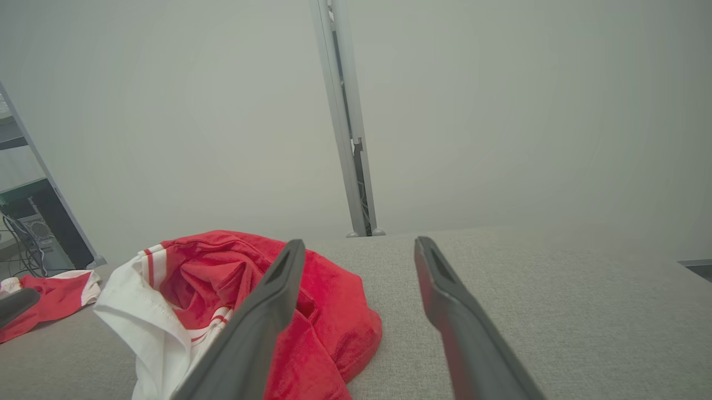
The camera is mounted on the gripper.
1. Tell me: the spot at (87,154) or the spot at (268,31), which is nearer the camera?
In the depth comparison of the spot at (87,154) and the spot at (268,31), the closer one is the spot at (268,31).
2. Could you estimate how far the spot at (336,164) is from the camera?
The image puts the spot at (336,164) at a depth of 70.2 cm.
3. Give me the depth of the spot at (634,147).
The distance from the camera to the spot at (634,147) is 58.2 cm.
4. Between the spot at (581,210) and the spot at (315,112), what's the distance?
The estimated distance from the spot at (315,112) to the spot at (581,210) is 68.5 cm.
